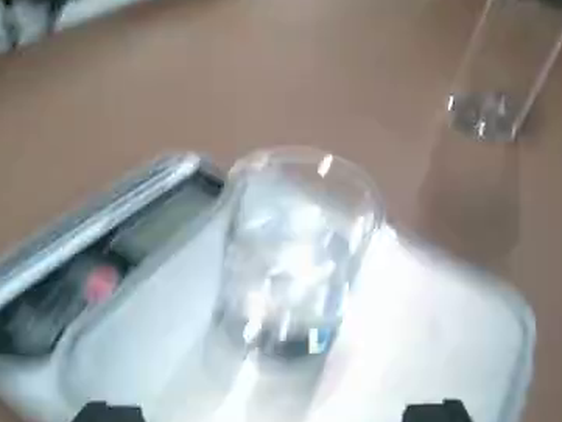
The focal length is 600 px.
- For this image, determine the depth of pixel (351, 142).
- about 15.7 inches
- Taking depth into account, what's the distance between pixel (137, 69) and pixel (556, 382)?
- about 12.8 inches
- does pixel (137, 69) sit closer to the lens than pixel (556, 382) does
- no
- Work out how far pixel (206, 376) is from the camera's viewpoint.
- about 8.6 inches
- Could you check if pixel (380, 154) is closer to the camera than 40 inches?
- yes
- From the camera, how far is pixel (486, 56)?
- about 16.2 inches
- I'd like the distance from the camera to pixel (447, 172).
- about 15.5 inches
